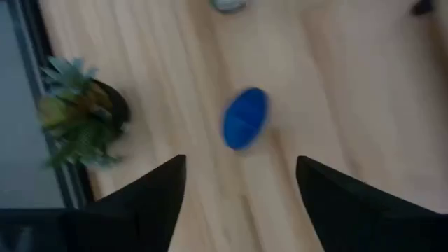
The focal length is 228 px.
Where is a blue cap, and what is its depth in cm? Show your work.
Position in the image: (245, 127)
Edges: (226, 144), (263, 91)
Size in the image = sqrt((263 - 226)^2 + (144 - 91)^2) = 65 px
Physical size: about 6.5 cm
Distance from the camera = focal length * physical size / size in the image = 228 * 6.5 / 65 = 22.8 cm
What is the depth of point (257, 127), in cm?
22.0
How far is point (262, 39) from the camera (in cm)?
30.2
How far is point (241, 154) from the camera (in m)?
0.315
